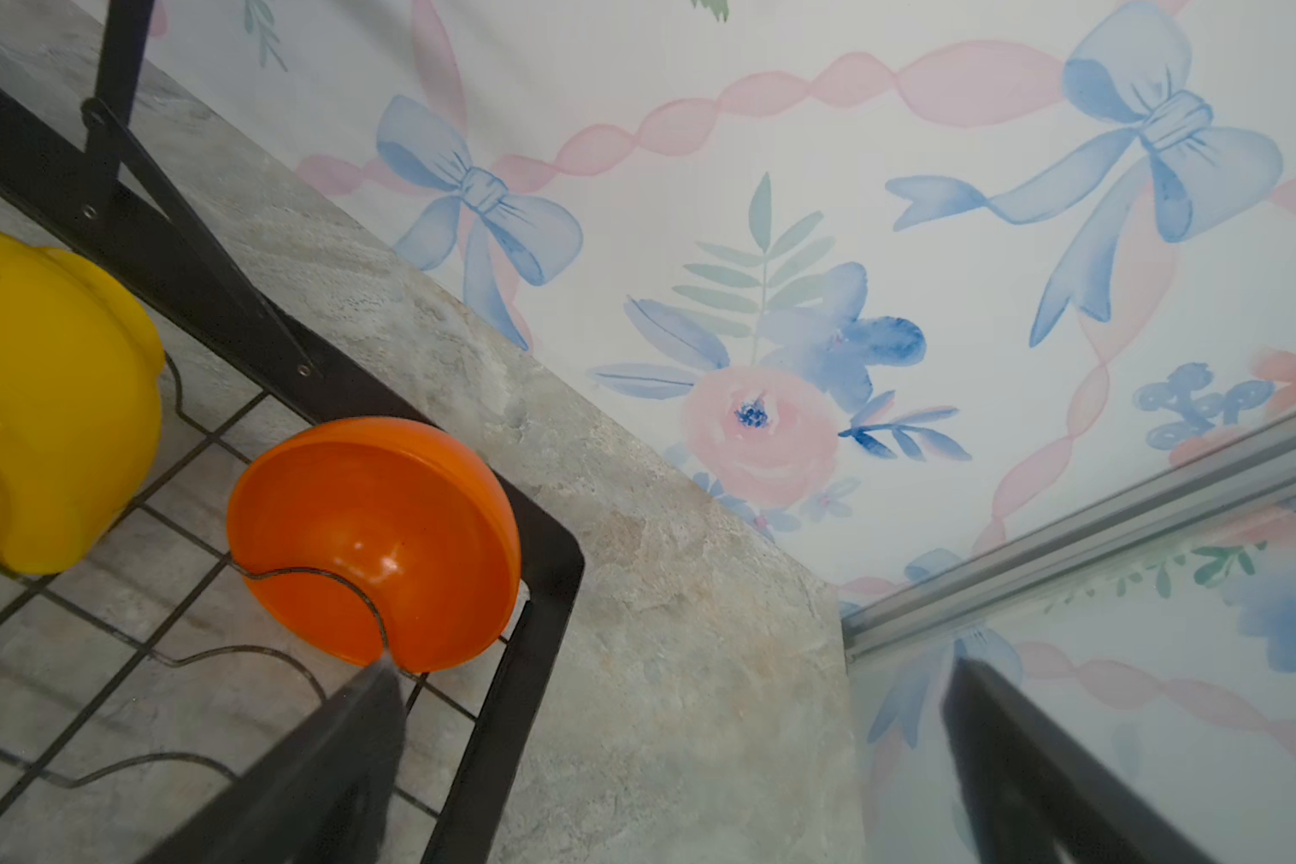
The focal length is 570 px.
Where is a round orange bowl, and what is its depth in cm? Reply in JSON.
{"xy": [372, 528], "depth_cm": 24.0}
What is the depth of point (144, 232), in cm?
23.6
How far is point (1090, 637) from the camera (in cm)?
43.9
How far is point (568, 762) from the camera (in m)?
0.30
